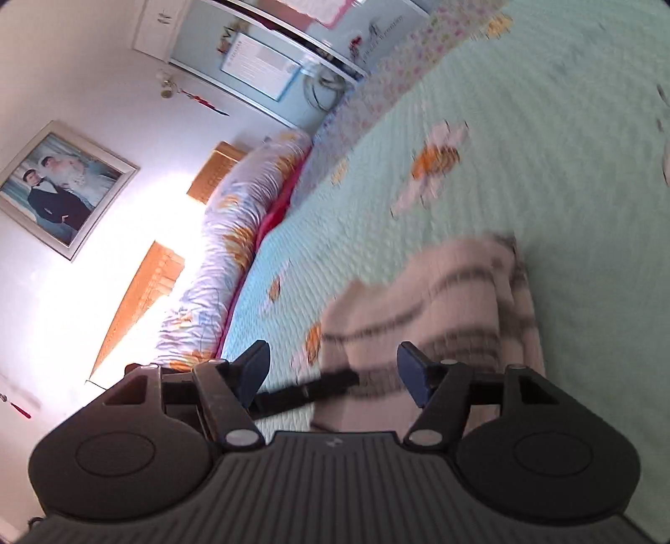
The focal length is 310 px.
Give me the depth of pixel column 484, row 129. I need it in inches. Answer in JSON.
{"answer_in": 13.4}
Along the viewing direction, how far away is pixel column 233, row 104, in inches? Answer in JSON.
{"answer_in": 87.7}
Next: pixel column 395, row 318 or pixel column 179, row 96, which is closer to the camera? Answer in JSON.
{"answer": "pixel column 395, row 318"}
